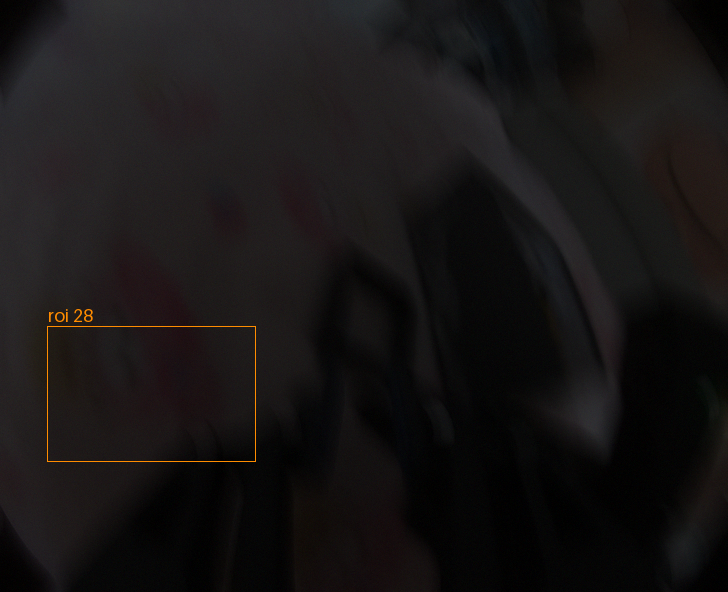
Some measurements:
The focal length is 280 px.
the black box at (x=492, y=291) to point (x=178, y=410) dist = 22.0 cm
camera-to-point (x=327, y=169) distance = 23.7 cm
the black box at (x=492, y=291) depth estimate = 20.5 cm
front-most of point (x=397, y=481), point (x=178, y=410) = point (x=178, y=410)
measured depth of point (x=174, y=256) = 11.9 cm
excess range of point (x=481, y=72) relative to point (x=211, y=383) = 128.6 cm
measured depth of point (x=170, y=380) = 9.7 cm
